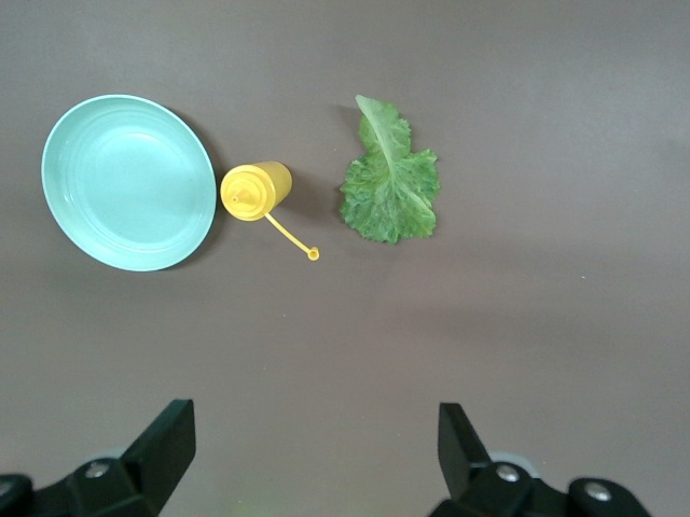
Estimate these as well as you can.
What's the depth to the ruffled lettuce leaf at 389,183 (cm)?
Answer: 47.1 cm
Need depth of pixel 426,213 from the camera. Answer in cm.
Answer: 48.2 cm
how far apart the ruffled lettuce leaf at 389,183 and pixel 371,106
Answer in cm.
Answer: 8.7 cm
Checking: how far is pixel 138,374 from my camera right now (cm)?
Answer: 56.6 cm
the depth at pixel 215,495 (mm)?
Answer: 623 mm
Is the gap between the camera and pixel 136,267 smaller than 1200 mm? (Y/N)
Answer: Y
